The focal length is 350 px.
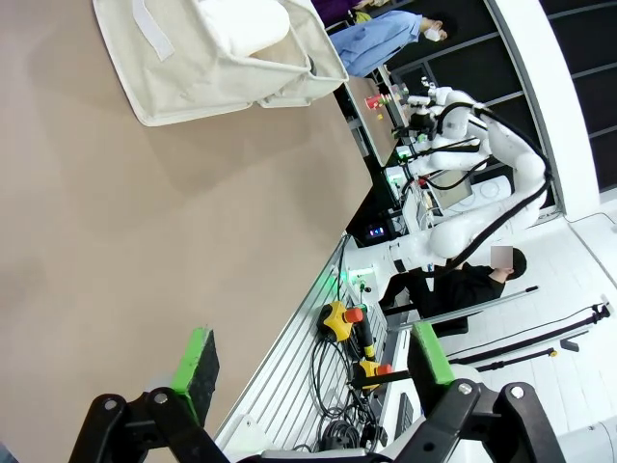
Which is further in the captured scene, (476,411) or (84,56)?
(84,56)

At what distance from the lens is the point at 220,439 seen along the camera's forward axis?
47.8cm

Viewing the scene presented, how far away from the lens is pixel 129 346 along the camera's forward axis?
27.6 centimetres

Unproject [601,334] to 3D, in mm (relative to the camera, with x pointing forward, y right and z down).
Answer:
(2078, 2425, 805)

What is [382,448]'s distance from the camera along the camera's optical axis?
2.762ft

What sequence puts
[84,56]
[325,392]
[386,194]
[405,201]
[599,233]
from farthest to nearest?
1. [599,233]
2. [405,201]
3. [386,194]
4. [325,392]
5. [84,56]

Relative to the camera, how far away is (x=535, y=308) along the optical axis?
2.75m

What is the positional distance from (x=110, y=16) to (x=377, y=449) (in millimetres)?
1076

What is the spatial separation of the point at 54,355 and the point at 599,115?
476.2cm

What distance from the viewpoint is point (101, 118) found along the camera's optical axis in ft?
1.02

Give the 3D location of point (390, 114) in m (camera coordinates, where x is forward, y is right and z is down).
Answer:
(2.789, 0.703, -1.037)

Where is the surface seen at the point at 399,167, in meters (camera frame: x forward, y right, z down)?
(2.139, 0.580, -0.440)

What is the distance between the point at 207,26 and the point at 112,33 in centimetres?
14.2

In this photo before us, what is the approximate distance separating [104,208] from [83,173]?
0.04 m

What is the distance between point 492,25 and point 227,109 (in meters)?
4.43

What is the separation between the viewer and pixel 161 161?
377mm

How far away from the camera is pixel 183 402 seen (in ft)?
0.33

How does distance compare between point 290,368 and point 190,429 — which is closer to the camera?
point 190,429

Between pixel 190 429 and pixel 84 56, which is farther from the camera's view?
pixel 84 56

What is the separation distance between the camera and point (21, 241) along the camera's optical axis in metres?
0.21

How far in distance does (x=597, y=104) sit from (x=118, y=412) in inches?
185.47

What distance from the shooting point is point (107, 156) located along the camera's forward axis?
310 millimetres

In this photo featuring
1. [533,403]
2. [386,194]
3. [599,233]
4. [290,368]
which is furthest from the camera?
[599,233]
